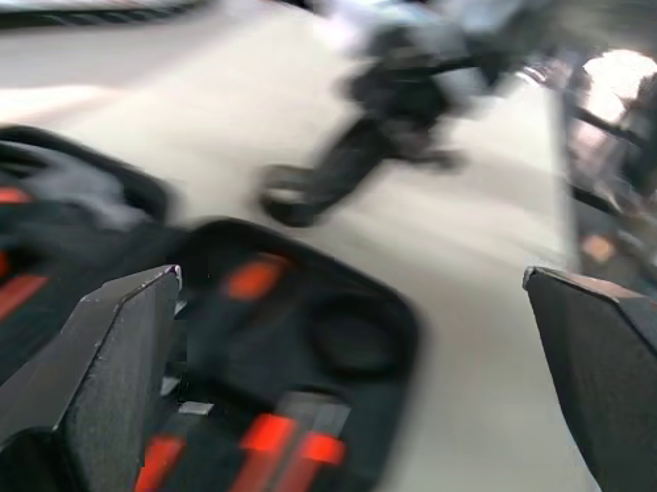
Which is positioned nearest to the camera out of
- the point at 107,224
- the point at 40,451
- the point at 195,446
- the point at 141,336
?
the point at 40,451

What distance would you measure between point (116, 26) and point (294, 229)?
13.58 inches

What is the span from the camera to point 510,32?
0.281 meters

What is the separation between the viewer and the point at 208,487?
0.182 metres

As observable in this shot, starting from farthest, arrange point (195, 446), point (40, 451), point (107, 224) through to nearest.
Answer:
1. point (107, 224)
2. point (195, 446)
3. point (40, 451)

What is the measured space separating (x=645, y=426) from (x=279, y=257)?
0.752 feet

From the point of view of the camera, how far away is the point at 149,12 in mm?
538

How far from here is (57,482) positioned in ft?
0.195

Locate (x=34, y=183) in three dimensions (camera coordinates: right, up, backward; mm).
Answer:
(-165, 35, -286)

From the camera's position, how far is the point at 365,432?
21.7 centimetres

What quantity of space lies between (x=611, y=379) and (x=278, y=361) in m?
0.171

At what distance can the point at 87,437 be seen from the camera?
0.207 ft

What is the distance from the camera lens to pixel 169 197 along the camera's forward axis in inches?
12.24

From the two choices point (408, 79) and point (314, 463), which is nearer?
point (314, 463)

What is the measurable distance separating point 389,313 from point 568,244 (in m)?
0.194

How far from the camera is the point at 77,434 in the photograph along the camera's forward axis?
61 mm

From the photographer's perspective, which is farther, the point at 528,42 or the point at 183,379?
the point at 528,42

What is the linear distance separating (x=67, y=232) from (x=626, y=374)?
9.89 inches

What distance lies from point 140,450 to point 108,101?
374 millimetres

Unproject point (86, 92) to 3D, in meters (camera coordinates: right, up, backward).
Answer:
(-0.190, 0.120, -0.400)

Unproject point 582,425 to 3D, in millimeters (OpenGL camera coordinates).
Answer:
(42, -30, -85)

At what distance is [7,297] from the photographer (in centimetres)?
21.6

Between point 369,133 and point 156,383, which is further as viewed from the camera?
point 369,133
